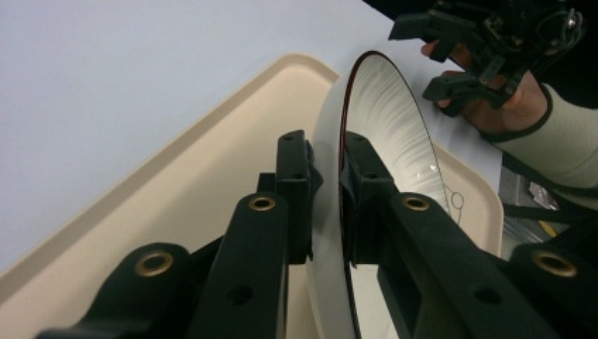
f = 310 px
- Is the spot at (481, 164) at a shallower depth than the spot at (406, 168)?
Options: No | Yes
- No
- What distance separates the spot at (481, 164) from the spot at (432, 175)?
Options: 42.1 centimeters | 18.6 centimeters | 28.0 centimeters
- 18.6 centimeters
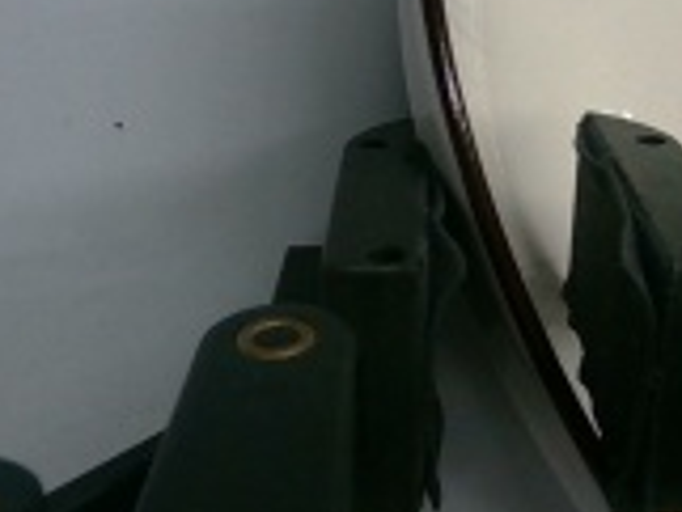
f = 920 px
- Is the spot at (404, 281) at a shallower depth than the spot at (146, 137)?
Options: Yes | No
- Yes
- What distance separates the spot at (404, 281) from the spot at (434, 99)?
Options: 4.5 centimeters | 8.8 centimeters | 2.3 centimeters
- 2.3 centimeters
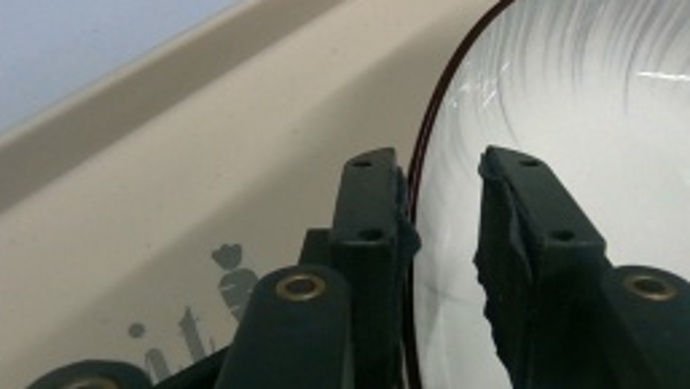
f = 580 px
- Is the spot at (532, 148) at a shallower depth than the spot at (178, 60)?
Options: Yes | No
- No
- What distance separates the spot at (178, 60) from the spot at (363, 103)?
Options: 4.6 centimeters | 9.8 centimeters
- 4.6 centimeters
